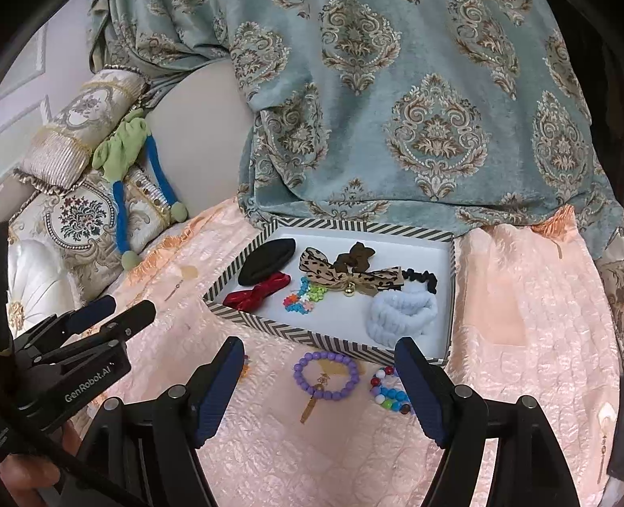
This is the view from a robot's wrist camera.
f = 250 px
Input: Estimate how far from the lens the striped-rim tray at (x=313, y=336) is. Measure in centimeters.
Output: Approx. 25.5 centimeters.
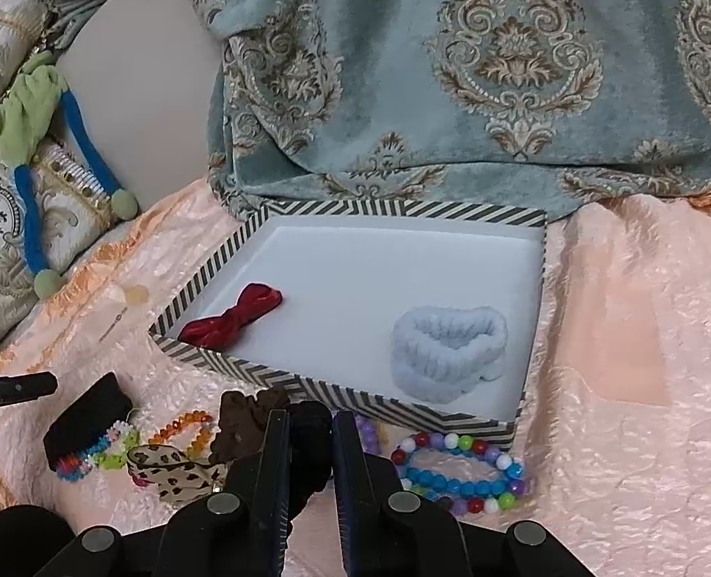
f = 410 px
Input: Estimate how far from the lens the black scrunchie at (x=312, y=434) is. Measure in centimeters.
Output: Approx. 11.3 centimeters.
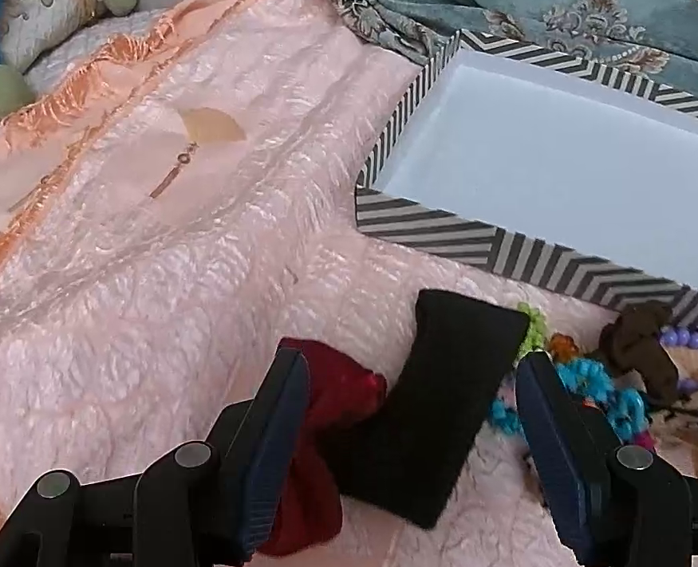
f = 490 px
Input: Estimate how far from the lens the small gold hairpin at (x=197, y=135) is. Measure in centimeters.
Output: Approx. 35.9 centimeters.
